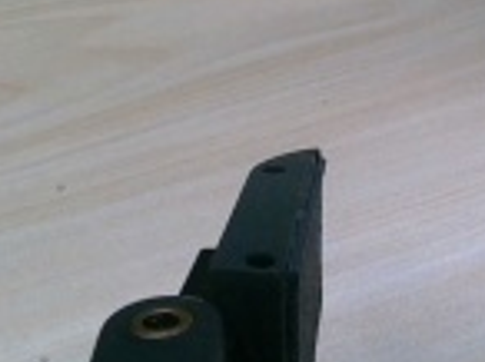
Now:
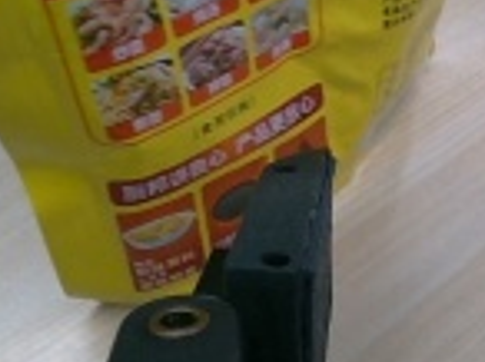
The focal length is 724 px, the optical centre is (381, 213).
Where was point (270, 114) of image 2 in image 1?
out of view
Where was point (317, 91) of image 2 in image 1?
out of view
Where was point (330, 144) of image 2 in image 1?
out of view
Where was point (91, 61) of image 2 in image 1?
out of view
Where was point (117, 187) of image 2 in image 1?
out of view
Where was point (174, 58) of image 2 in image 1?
out of view
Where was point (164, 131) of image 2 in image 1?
out of view
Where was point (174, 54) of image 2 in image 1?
out of view
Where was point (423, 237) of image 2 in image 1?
out of view
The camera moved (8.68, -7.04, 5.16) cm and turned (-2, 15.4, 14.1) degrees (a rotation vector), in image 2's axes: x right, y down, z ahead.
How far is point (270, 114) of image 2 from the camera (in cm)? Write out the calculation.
Match in image 1: out of view, so can't triangulate
Estimated depth ≈ 15.2 cm
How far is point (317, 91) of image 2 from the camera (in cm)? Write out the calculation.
Match in image 1: out of view, so can't triangulate
Estimated depth ≈ 16.0 cm
